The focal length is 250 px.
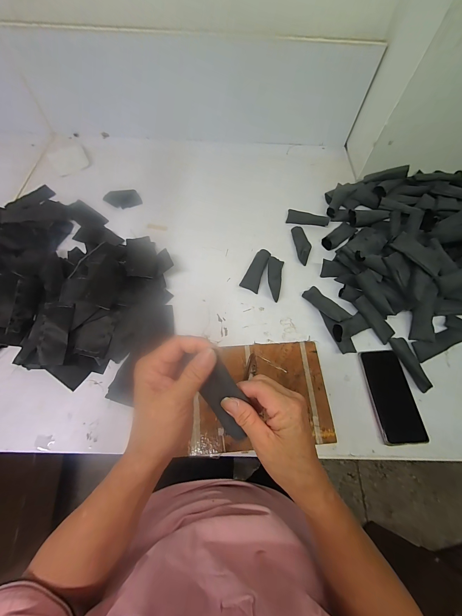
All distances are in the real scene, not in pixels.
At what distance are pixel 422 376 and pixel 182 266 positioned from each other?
0.53 m

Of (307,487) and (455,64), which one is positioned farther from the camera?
(455,64)

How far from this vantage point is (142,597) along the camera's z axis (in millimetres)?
199

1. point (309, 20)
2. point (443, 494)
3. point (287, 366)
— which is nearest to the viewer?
point (287, 366)

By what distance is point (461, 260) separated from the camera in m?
0.51

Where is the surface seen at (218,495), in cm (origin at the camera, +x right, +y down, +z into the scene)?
(-1.9, 27.8, 36.6)

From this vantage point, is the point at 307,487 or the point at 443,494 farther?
the point at 443,494

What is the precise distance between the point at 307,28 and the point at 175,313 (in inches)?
31.49

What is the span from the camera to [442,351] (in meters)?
0.48

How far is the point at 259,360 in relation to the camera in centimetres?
46.8

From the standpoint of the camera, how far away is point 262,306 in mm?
532

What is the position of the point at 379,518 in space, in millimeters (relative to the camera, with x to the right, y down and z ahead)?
(584, 831, 972)

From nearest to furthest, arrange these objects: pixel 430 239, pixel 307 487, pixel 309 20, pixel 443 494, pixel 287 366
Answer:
pixel 307 487
pixel 287 366
pixel 430 239
pixel 309 20
pixel 443 494

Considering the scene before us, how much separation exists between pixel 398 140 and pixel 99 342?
0.86 meters

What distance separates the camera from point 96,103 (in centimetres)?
73.5

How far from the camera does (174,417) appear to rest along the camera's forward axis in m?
0.19

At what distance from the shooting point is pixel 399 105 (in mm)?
567

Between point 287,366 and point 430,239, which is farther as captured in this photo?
point 430,239

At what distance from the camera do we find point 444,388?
0.48 m

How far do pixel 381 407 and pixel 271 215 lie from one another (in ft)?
1.62

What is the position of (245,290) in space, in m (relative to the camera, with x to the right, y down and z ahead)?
(0.031, -0.040, 0.546)

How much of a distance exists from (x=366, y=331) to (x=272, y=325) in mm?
195

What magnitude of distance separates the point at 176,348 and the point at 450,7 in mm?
748
